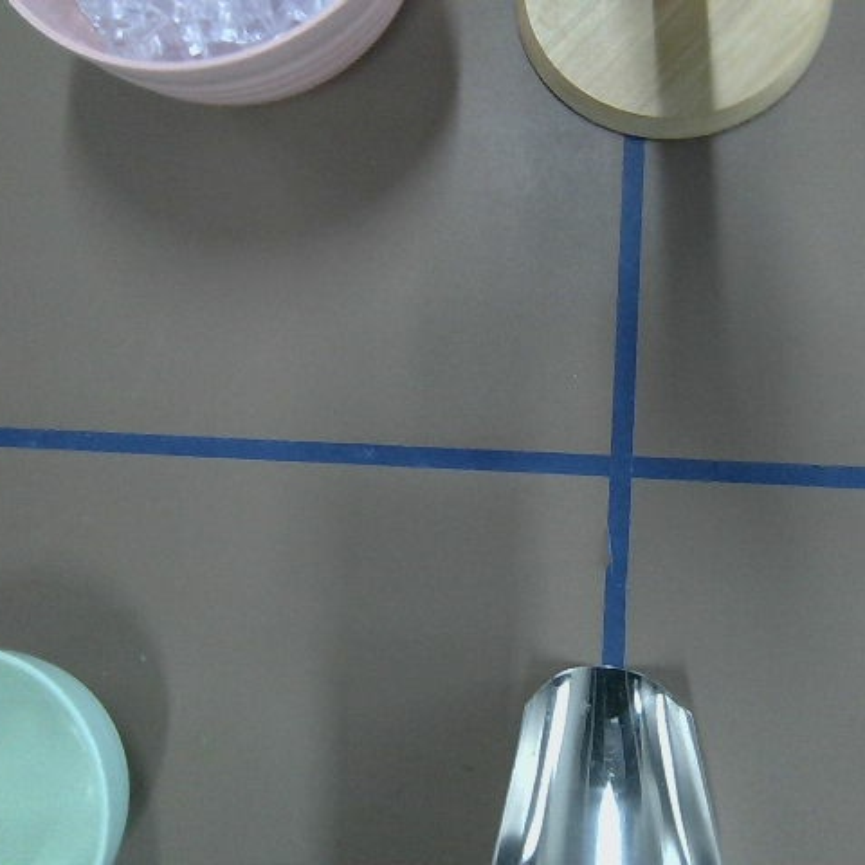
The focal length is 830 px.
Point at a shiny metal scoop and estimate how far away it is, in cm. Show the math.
Position in the image: (606, 792)
Edge pixels: (514, 765), (701, 765)
Size in the image = 701 - 514 = 187 px
True size ≈ 8.0 cm
Depth = focal length · true size / size in the image = 830 · 8.0 / 187 = 35.5 cm
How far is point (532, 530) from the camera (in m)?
0.38
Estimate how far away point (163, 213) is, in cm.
42.0
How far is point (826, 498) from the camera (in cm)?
37.1
